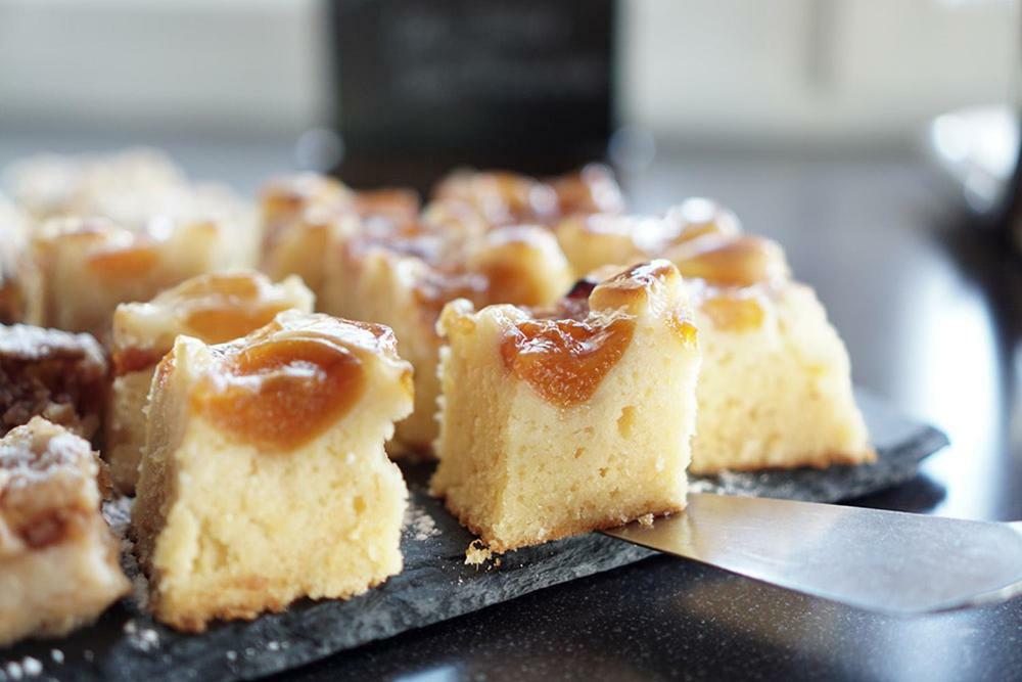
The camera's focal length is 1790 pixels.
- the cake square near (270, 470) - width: 4.5 centimetres
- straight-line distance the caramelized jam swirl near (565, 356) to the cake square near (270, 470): 5.4 centimetres
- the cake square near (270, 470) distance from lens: 27.3 centimetres
